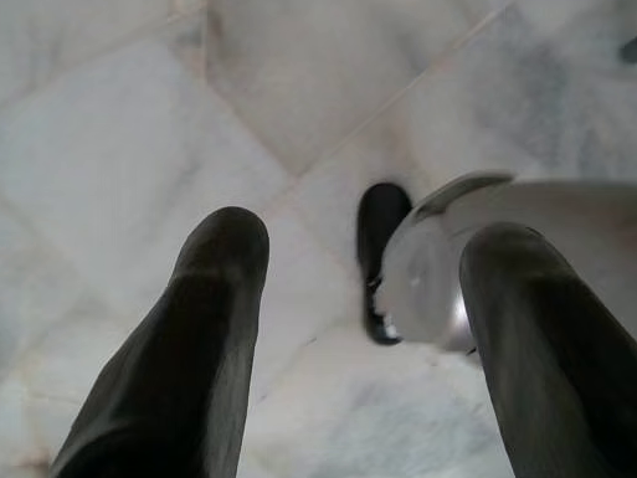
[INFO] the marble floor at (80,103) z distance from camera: 62.1 centimeters
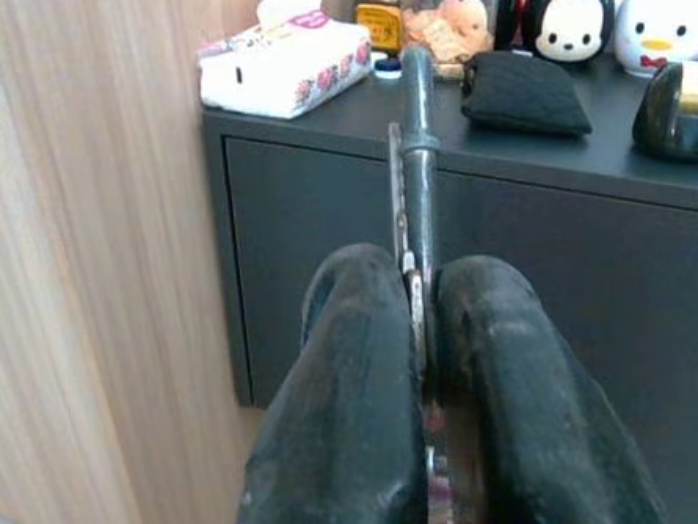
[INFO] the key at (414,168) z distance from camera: 10.4 centimeters
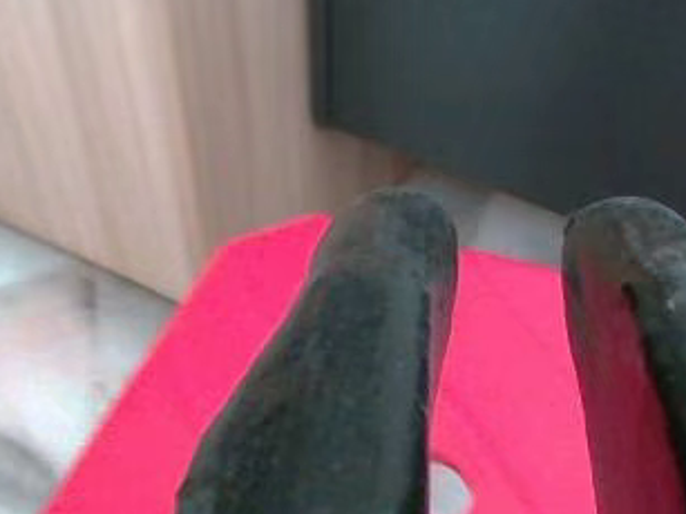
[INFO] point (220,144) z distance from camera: 73.3 centimeters
